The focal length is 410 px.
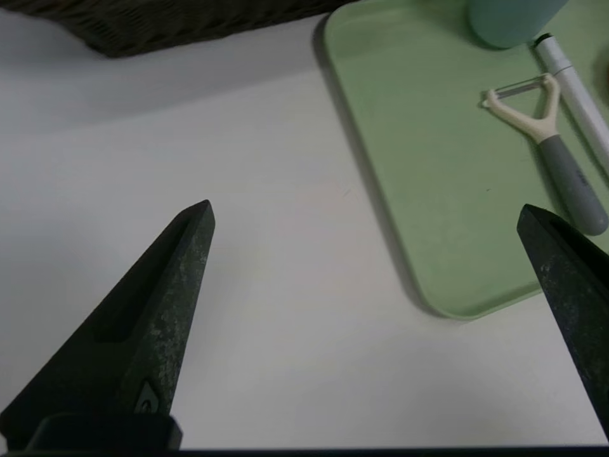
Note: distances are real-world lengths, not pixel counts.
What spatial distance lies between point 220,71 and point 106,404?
0.305 m

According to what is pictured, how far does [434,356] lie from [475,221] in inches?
4.20

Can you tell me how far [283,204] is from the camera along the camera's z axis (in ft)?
0.994

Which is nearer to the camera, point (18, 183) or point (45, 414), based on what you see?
point (45, 414)

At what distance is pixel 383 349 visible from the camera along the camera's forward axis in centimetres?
28.0

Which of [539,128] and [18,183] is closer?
[18,183]

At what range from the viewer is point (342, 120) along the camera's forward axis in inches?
12.72

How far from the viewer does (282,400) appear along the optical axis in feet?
0.883

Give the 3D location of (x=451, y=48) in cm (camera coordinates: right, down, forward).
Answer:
(12.8, -15.6, 34.6)

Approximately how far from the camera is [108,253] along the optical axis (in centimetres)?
28.7

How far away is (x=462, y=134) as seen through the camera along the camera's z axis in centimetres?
32.5

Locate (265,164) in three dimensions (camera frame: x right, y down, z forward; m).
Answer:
(-0.028, -0.048, 0.310)

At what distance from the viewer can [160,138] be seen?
0.311 meters

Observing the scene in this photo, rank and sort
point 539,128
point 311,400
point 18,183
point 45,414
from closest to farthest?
point 45,414
point 311,400
point 18,183
point 539,128

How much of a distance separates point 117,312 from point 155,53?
300 mm

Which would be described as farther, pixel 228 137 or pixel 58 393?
pixel 228 137

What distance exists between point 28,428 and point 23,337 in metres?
0.250

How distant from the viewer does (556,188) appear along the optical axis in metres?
0.318

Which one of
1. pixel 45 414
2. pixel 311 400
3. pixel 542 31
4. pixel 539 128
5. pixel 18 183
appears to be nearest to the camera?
pixel 45 414

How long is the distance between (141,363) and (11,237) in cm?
26.9

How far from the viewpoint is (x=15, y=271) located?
28.1 cm

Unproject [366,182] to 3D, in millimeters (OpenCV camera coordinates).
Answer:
(48, -35, 311)

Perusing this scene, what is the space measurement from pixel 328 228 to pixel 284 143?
0.246 ft
